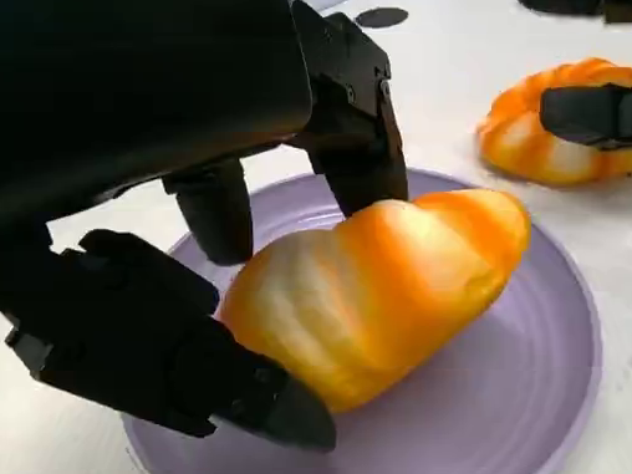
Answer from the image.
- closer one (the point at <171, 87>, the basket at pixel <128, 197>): basket not found
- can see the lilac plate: yes
